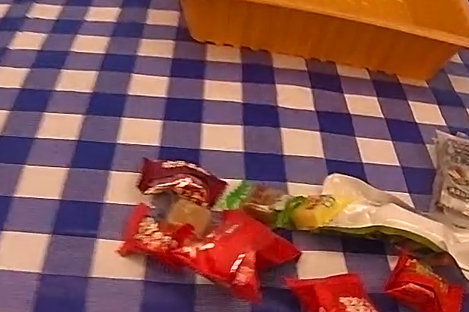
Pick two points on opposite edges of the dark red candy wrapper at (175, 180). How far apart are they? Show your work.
Real size ≈ 5.1 cm
Opposite edges: (140, 173), (223, 190)
Apparent size = √((223 - 140)² + (190 - 173)²) = 85 px
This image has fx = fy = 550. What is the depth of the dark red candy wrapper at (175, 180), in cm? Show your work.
Distance = focal length · real size / apparent size = 550 · 5.1 / 85 = 33.0 cm
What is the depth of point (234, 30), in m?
0.435
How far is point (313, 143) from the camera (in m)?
0.386
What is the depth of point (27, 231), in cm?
29.4
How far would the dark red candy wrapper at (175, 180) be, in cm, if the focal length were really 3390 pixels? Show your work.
Distance = focal length · real size / apparent size = 3390 · 5.1 / 85 = 203.4 cm
